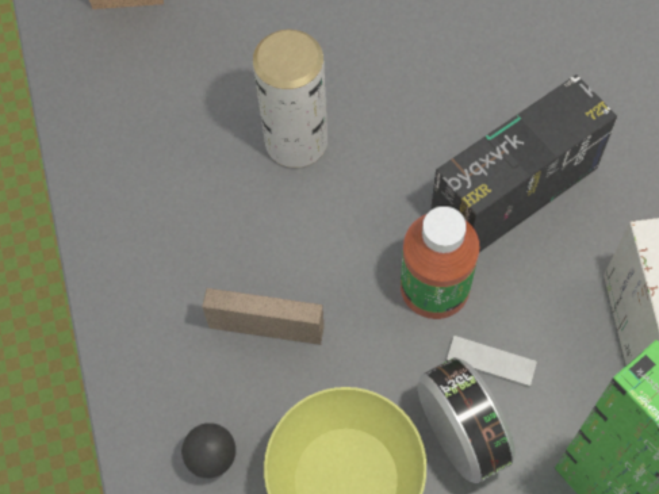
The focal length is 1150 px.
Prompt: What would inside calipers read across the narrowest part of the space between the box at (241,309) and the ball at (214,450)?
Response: ~8 centimeters

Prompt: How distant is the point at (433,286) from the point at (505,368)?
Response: ~9 centimeters

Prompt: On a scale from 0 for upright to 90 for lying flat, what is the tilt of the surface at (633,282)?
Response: ~0 deg

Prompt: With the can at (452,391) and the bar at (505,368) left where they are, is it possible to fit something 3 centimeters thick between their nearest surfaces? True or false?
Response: false

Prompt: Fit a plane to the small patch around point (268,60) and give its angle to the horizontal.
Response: ~0 deg

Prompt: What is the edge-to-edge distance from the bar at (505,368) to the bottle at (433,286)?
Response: ~2 centimeters

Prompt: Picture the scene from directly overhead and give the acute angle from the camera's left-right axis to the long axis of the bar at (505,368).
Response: ~19 deg

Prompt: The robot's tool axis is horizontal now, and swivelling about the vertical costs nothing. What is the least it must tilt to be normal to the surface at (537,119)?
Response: ~90 deg

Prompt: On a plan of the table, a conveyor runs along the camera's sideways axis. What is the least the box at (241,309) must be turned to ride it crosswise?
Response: ~77 deg

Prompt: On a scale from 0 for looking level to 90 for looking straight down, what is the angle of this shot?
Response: ~66 deg

